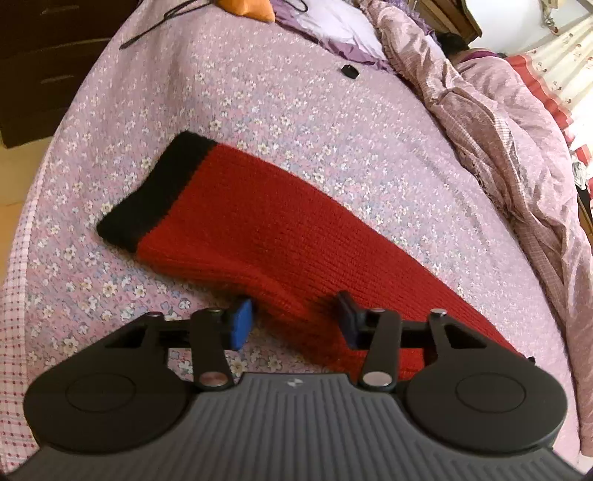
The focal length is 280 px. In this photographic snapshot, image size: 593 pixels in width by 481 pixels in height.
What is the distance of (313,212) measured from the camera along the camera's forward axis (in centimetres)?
18.4

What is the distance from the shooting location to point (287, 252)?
0.164 metres

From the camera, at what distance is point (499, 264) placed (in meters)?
0.367

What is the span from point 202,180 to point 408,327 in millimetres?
157

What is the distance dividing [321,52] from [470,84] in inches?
24.19

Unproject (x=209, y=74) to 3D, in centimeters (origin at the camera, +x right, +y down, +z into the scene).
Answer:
(-8.8, -16.0, 23.8)

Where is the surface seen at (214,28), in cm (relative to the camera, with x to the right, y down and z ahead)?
(-11.5, -28.4, 29.7)

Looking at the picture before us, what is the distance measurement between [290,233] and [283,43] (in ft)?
1.186

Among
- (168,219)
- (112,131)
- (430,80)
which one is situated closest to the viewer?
(168,219)

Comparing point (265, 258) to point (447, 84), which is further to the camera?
point (447, 84)

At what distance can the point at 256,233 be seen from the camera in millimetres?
168

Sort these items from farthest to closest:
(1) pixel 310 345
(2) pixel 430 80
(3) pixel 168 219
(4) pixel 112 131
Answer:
(2) pixel 430 80 → (4) pixel 112 131 → (3) pixel 168 219 → (1) pixel 310 345

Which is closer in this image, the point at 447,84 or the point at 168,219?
the point at 168,219

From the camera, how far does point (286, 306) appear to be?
0.141m

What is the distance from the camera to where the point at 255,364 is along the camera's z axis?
5.73 inches

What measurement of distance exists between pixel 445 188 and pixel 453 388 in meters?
0.399

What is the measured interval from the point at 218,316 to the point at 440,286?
0.581 feet

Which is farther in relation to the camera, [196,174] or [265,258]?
[196,174]

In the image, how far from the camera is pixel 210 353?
0.070 m

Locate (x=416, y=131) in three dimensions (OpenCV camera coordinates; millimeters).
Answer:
(221, -187, 454)

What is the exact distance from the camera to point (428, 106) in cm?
60.6

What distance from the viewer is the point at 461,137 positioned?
1.714 feet

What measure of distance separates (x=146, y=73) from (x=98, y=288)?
9.84 inches
